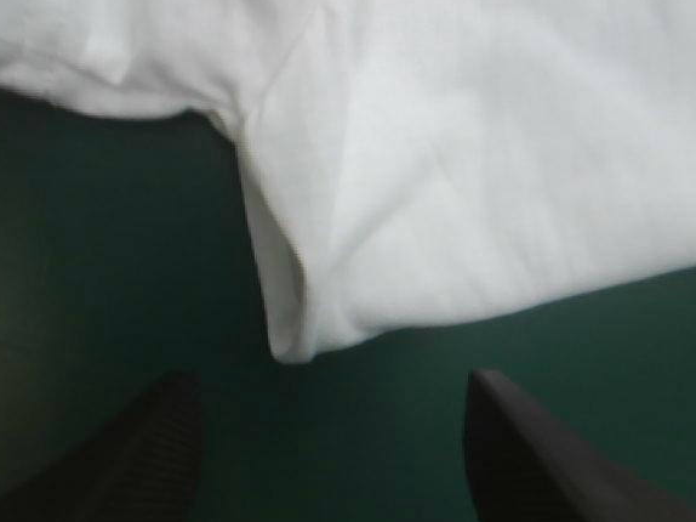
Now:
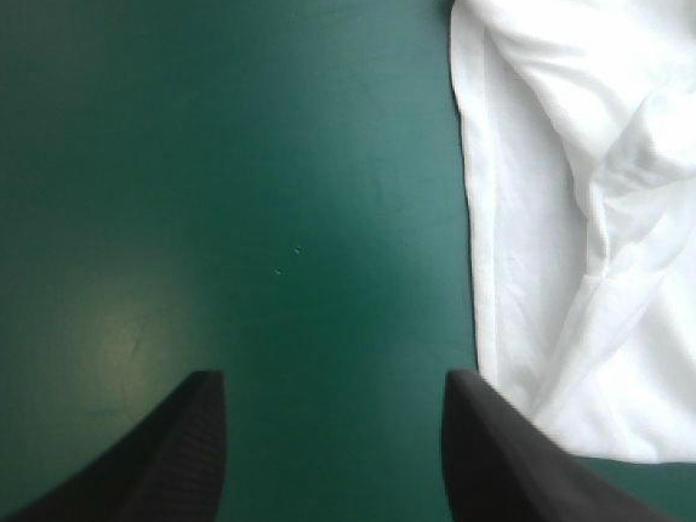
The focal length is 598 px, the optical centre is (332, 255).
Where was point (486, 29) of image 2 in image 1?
out of view
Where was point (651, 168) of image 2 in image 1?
out of view
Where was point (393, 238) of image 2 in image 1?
out of view
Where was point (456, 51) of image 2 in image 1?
out of view
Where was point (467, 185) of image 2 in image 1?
out of view
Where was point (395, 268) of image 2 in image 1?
out of view
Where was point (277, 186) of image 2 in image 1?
out of view
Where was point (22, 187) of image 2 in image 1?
out of view
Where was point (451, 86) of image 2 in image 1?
out of view
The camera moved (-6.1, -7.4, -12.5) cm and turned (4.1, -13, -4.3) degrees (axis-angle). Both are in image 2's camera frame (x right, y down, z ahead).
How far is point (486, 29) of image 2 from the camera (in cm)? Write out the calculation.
Match in image 1: out of view, so can't triangulate
Depth by eye ≈ 27.1 cm
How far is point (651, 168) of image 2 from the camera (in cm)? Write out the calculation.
Match in image 1: out of view, so can't triangulate
Depth by eye ≈ 23.1 cm
